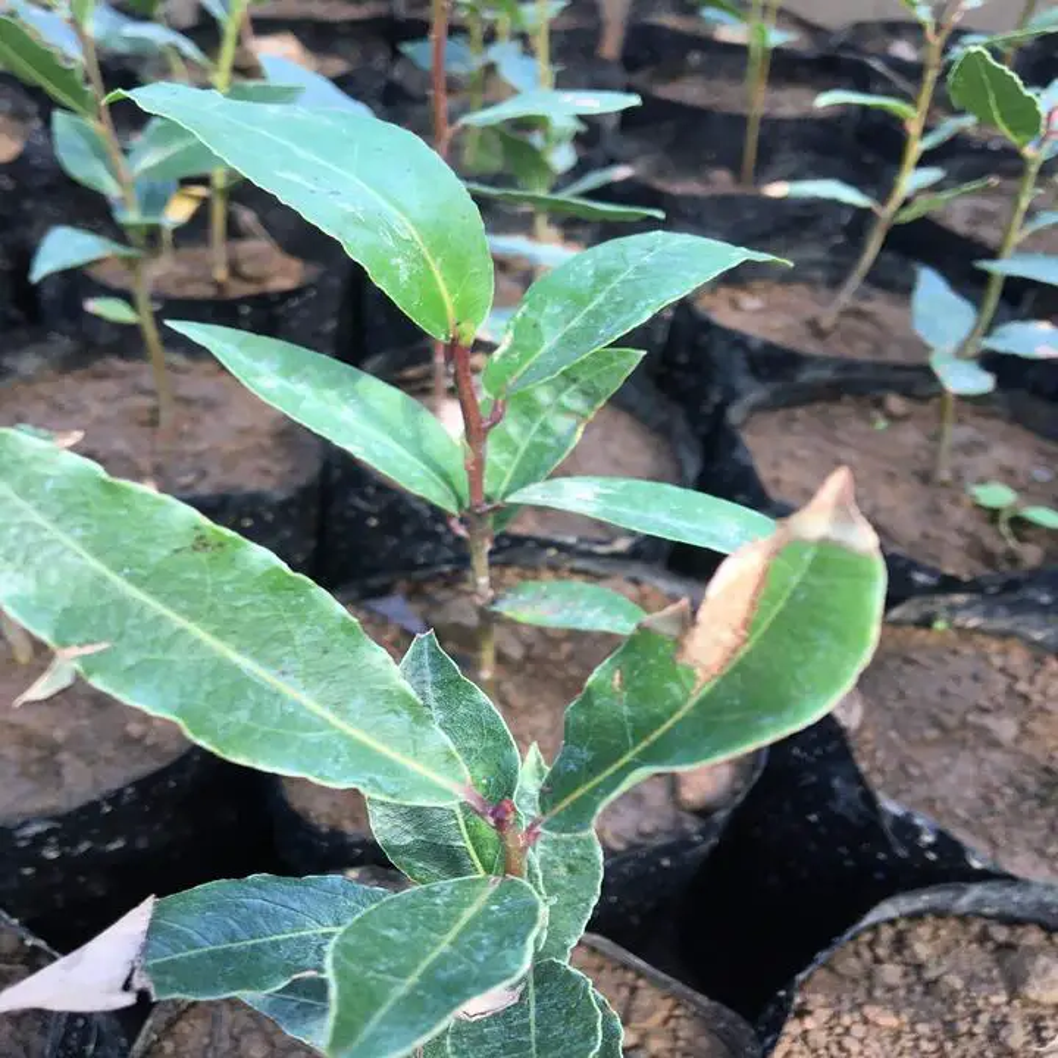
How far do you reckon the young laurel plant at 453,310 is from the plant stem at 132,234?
8.0 inches
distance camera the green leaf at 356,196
11.5 inches
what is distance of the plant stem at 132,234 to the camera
18.5 inches
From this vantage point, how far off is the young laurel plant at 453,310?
11.8 inches
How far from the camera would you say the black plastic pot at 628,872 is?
15.3 inches
